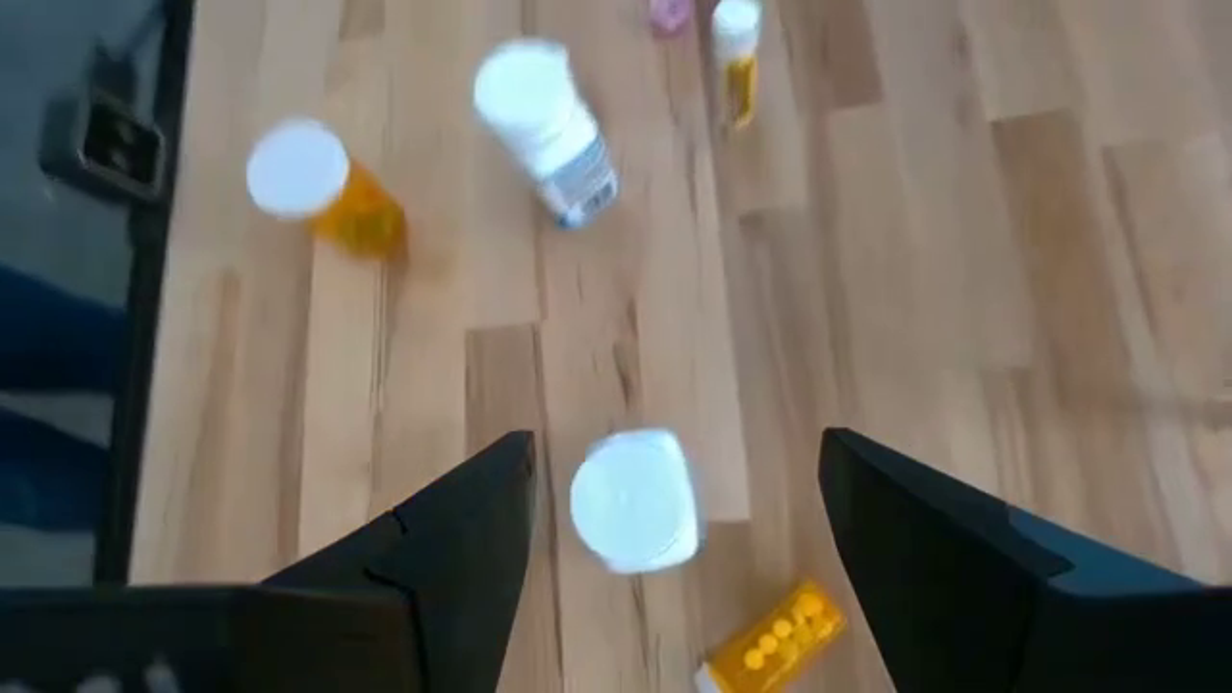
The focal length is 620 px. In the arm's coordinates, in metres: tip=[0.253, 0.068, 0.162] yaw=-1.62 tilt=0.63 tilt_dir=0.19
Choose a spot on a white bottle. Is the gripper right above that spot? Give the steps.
White bottle: pixel (532, 108)
Going straight down, the gripper lands at: (722, 485)
Gap right in the picture ≈ -0.064 m
Gap up in the picture ≈ 0.138 m
Picture right, in the arm's axes = (cos(yaw), sin(yaw)) = (cos(-1.62), sin(-1.62)) = (-0.049, -0.999)
Picture up, in the arm's axes = (-sin(yaw), cos(yaw)) = (0.999, -0.049)
Move = gap right × picture right + gap up × picture up = -0.064 × (-0.049, -0.999) + 0.138 × (0.999, -0.049) = (0.141, 0.057) m
New position = tip + move = (0.253, 0.068) + (0.141, 0.057) = (0.394, 0.125) m
Distance to move = √(0.141² + 0.057²) = 0.152 m
Lined up (within 0.02 m)? 0.152 ≥ 0.02, so no
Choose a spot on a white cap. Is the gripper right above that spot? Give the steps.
White cap: pixel (297, 160)
Going straight down, the gripper lands at: (722, 485)
Gap right in the picture ≈ -0.179 m
Gap up in the picture ≈ 0.138 m
Picture right, in the arm's axes = (cos(yaw), sin(yaw)) = (cos(-1.62), sin(-1.62)) = (-0.049, -0.999)
Picture up, in the arm's axes = (-sin(yaw), cos(yaw)) = (0.999, -0.049)
Move = gap right × picture right + gap up × picture up = -0.179 × (-0.049, -0.999) + 0.138 × (0.999, -0.049) = (0.147, 0.172) m
New position = tip + move = (0.253, 0.068) + (0.147, 0.172) = (0.400, 0.240) m
Distance to move = √(0.147² + 0.172²) = 0.226 m
Lined up (within 0.02 m)? 0.226 ≥ 0.02, so no
